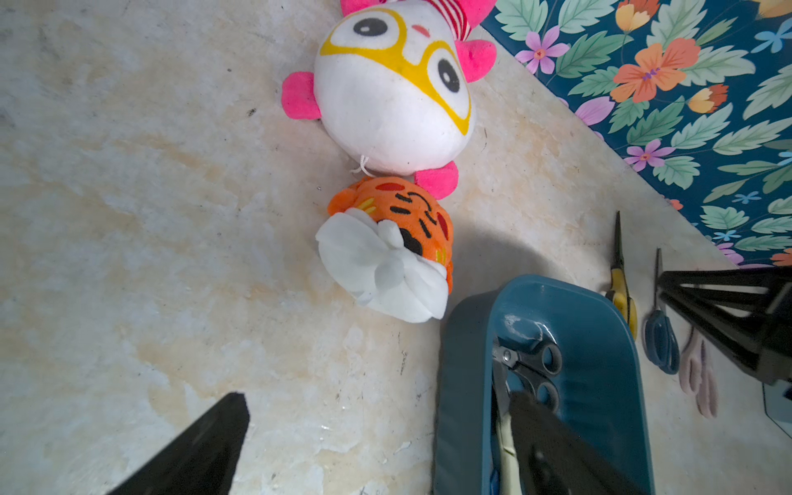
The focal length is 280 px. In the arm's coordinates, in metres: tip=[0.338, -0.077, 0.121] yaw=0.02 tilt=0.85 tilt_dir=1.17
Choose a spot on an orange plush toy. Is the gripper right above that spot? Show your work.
Orange plush toy: pixel (386, 236)
Where the gripper would land: (317, 371)
Error right in the image ≈ 0.021 m
Error up in the image ≈ 0.073 m
Image right, in the arm's axes = (cos(yaw), sin(yaw)) = (cos(0.02), sin(0.02)) = (1.000, 0.020)
Image up, in the arm's axes = (-sin(yaw), cos(yaw)) = (-0.020, 1.000)
Move = error right · image right + error up · image up = 0.021 · (1.000, 0.020) + 0.073 · (-0.020, 1.000) = (0.020, 0.073) m
Goal = tip + move = (0.338, -0.077) + (0.020, 0.073) = (0.358, -0.004) m
Length of the move = √(0.020² + 0.073²) = 0.076 m
Lined up (within 0.02 m)? 0.076 ≥ 0.02, so no
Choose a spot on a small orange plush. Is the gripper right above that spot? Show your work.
Small orange plush: pixel (389, 198)
Where the gripper would land: (317, 371)
Error right in the image ≈ 0.029 m
Error up in the image ≈ 0.101 m
Image right, in the arm's axes = (cos(yaw), sin(yaw)) = (cos(0.02), sin(0.02)) = (1.000, 0.020)
Image up, in the arm's axes = (-sin(yaw), cos(yaw)) = (-0.020, 1.000)
Move = error right · image right + error up · image up = 0.029 · (1.000, 0.020) + 0.101 · (-0.020, 1.000) = (0.027, 0.102) m
Goal = tip + move = (0.338, -0.077) + (0.027, 0.102) = (0.365, 0.025) m
Length of the move = √(0.027² + 0.102²) = 0.106 m
Lined up (within 0.02 m)? 0.106 ≥ 0.02, so no
